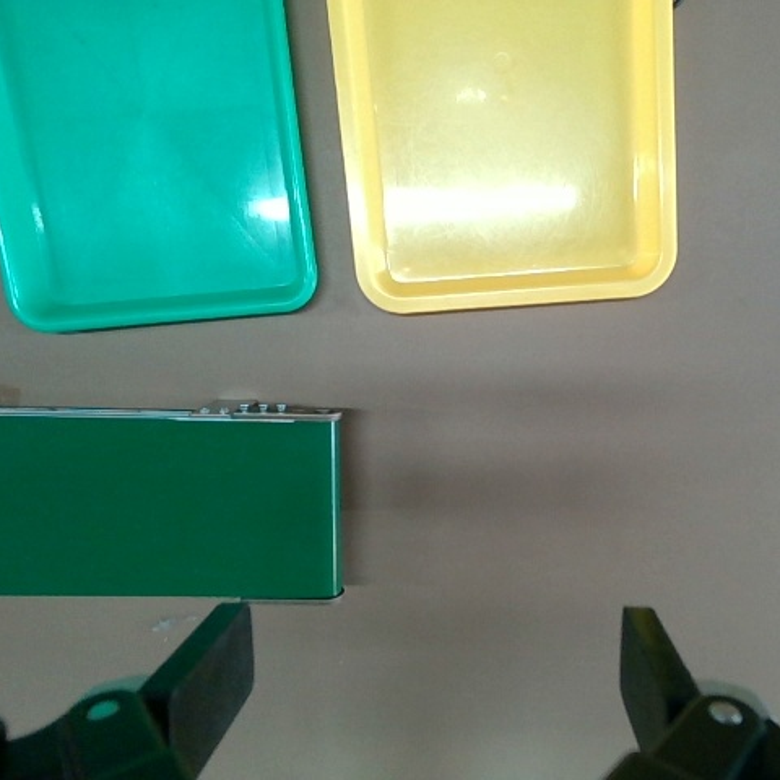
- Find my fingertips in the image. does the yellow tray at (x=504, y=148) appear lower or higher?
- higher
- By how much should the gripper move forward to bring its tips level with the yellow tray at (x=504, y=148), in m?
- 0.38m
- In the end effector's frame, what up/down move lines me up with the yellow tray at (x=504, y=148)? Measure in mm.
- 219mm up
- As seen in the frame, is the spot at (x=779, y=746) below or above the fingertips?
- below
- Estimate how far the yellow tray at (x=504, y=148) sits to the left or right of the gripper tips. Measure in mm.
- 31mm right
